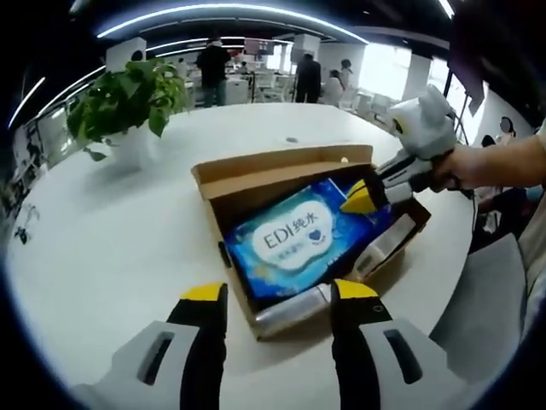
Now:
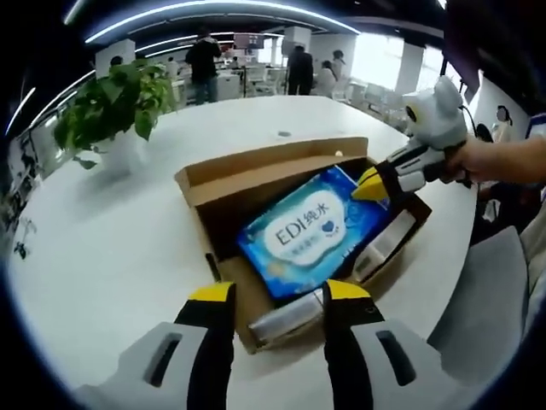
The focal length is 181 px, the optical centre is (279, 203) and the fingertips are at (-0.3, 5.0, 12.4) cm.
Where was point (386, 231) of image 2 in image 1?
[387, 233]
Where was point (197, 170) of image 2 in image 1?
[208, 169]
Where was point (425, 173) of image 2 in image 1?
[412, 184]
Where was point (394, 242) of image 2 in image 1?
[394, 242]
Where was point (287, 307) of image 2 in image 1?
[290, 301]
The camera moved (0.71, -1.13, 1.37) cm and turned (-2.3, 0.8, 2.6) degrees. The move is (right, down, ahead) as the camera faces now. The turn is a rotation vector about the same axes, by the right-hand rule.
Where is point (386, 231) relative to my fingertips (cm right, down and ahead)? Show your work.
Same point in image 1: (387, 233)
Lens distortion: too large to triangulate
Depth ≈ 20.2 cm
Right of the camera ≈ 13.8 cm
Down from the camera ≈ 3.7 cm
From the fingertips = (right, down, depth) - fingertips = (13.8, 3.7, 20.2) - (-0.3, 5.0, 12.4) = (14.1, -1.3, 7.8) cm
Between the fingers? no
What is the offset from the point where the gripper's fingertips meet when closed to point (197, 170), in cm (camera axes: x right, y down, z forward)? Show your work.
Same point in image 1: (208, 169)
Lens distortion: small
With the camera's turn undone = (208, 169) rotated by (2.3, -0.8, -2.6) degrees = (203, 165)
Disparity in x = 203 - 197 = 6 px, too small to triangulate
Depth ≈ 30.7 cm
Right of the camera ≈ -15.3 cm
Down from the camera ≈ -6.1 cm
From the fingertips = (right, down, depth) - fingertips = (-15.3, -6.1, 30.7) - (-0.3, 5.0, 12.4) = (-15.0, -11.1, 18.3) cm
Between the fingers? no
